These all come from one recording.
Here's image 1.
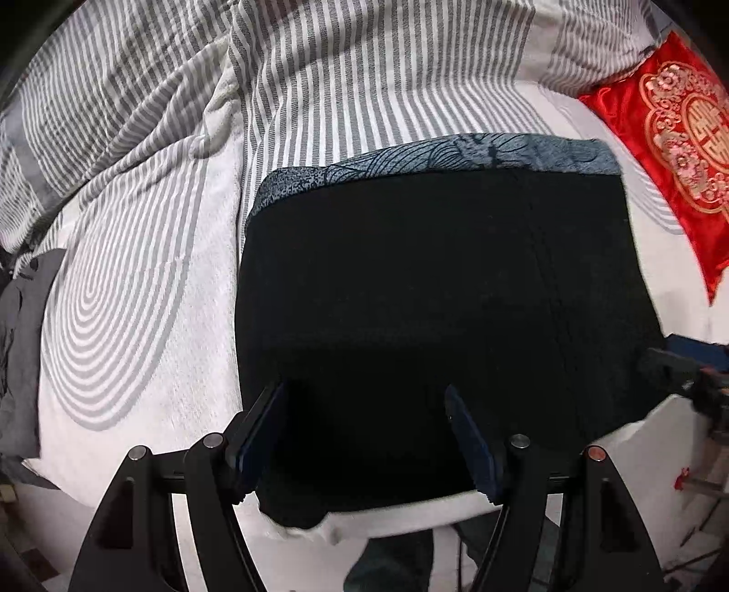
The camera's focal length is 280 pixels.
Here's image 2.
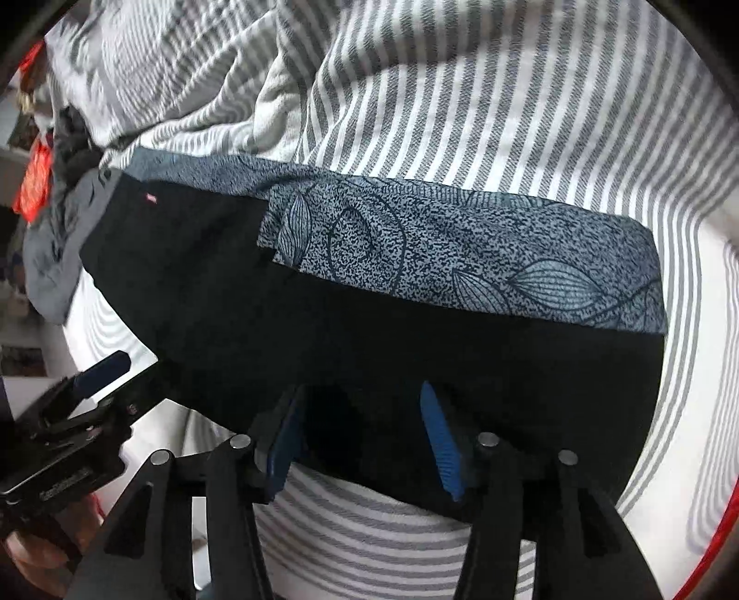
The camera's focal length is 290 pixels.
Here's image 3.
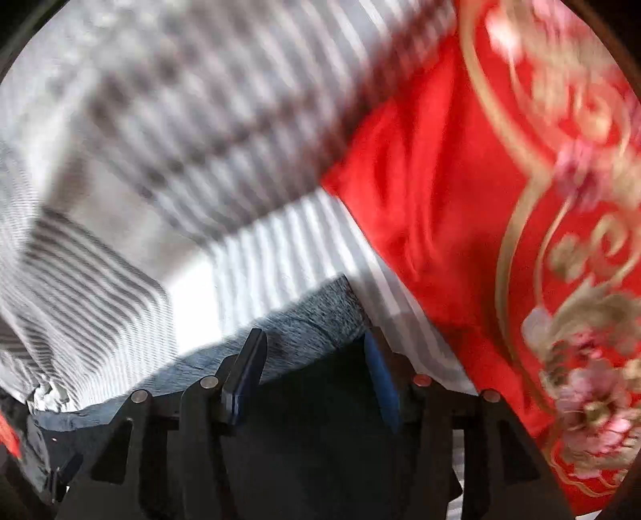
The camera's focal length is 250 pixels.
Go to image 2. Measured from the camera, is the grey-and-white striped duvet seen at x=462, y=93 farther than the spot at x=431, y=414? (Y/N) Y
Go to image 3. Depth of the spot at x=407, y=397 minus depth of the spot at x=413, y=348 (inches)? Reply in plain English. Estimated -2.9 inches.
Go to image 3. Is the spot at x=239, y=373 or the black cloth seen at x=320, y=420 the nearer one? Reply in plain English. The spot at x=239, y=373 is closer.
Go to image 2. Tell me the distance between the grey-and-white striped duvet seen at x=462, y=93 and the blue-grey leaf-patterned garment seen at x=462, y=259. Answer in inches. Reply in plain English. Somewhere around 5.1 inches.
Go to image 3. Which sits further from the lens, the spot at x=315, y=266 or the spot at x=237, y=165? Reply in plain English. I think the spot at x=315, y=266.
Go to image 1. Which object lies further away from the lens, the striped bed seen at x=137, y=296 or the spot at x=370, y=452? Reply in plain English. The striped bed seen at x=137, y=296 is further away.
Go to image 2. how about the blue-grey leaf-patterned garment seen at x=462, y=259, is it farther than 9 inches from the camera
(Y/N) N
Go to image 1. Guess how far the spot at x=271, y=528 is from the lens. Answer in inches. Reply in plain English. 7.7 inches or so.
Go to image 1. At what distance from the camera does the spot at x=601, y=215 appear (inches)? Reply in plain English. It's 5.0 inches away.
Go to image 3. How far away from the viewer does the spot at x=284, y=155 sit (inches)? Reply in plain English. Somewhere near 6.3 inches.
